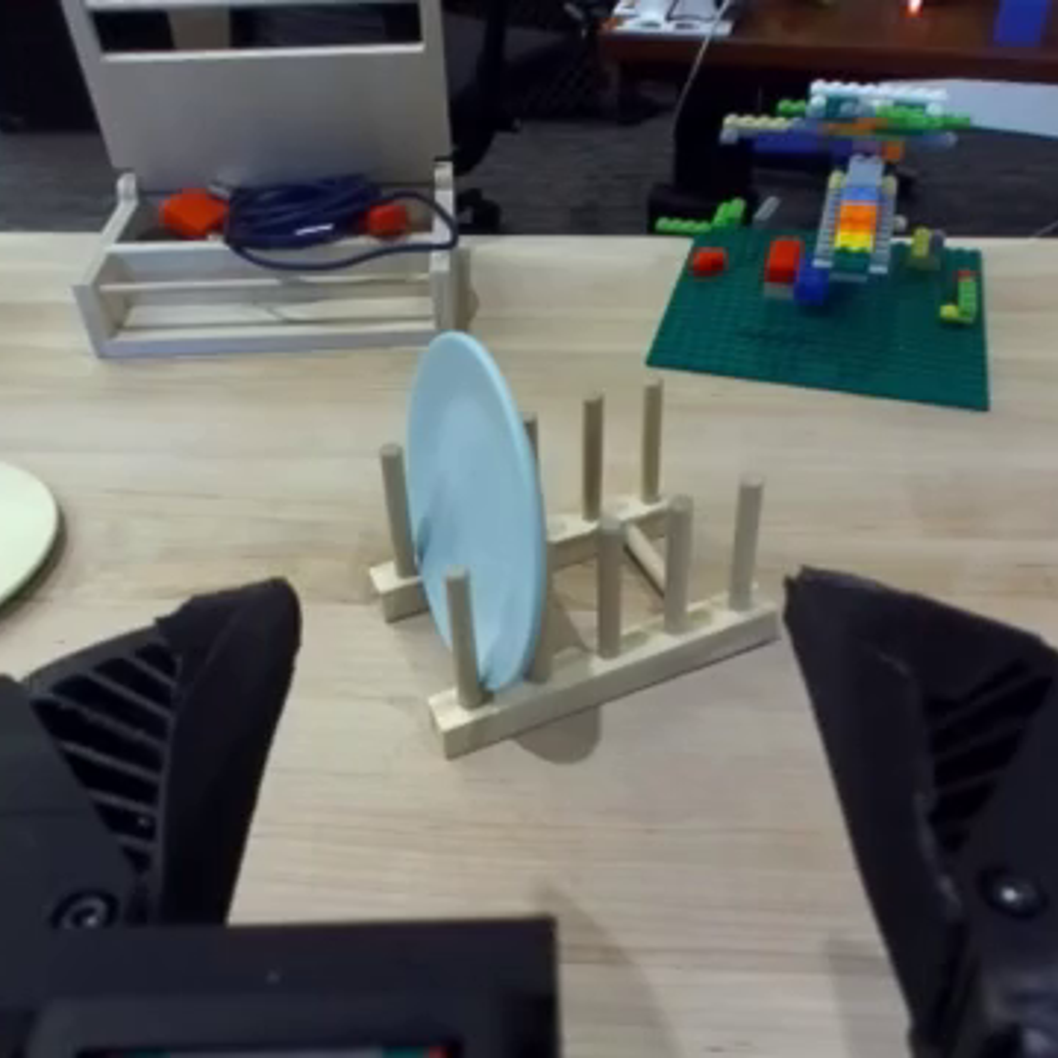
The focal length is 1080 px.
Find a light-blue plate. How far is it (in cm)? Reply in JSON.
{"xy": [474, 495], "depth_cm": 34.6}
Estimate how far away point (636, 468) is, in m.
0.467
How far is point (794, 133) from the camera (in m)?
0.534
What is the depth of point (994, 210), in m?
2.201
